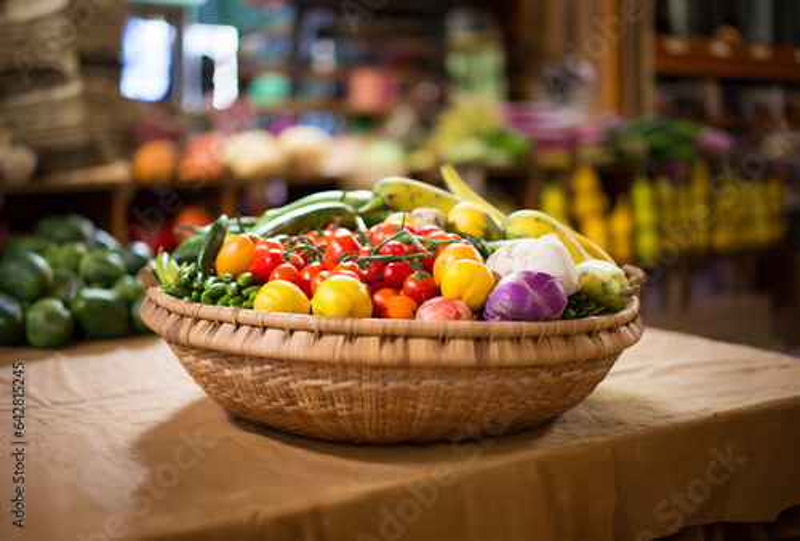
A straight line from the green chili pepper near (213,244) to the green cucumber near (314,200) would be 18.6 cm long.
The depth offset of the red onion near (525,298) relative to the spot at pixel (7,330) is -39.4 cm.
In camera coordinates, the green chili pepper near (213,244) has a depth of 119.8 cm.
